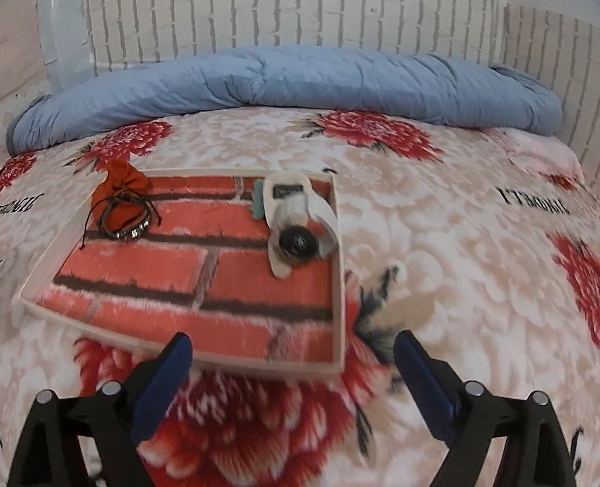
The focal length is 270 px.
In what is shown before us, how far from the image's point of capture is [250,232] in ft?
0.944

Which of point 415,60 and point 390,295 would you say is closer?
point 390,295

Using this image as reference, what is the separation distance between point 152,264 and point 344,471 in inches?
10.11

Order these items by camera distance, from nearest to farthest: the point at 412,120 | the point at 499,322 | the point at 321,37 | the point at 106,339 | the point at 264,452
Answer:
the point at 264,452 → the point at 106,339 → the point at 499,322 → the point at 412,120 → the point at 321,37

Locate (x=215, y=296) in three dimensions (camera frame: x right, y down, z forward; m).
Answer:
(-0.075, 0.047, 0.228)

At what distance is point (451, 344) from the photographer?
0.199 m

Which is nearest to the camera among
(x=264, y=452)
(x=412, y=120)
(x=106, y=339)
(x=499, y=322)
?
(x=264, y=452)

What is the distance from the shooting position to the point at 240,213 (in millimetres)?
312

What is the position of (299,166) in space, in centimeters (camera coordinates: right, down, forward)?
(-0.1, -11.7, 39.5)

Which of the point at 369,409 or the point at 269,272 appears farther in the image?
the point at 269,272

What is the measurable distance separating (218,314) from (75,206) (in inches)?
13.17

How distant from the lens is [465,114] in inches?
22.95

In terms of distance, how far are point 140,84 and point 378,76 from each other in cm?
64.0

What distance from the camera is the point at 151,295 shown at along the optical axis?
0.222 meters

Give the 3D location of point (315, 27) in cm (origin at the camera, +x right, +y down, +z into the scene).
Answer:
(6.8, -83.0, 78.2)

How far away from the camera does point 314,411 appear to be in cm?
16.7

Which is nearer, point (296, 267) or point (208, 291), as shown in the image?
point (208, 291)

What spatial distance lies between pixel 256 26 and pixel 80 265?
1.006m

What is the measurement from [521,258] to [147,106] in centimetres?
85.0

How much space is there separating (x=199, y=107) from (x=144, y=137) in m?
0.172

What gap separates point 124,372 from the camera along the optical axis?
167 millimetres

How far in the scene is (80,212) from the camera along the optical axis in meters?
0.268

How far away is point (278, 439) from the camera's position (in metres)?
0.150
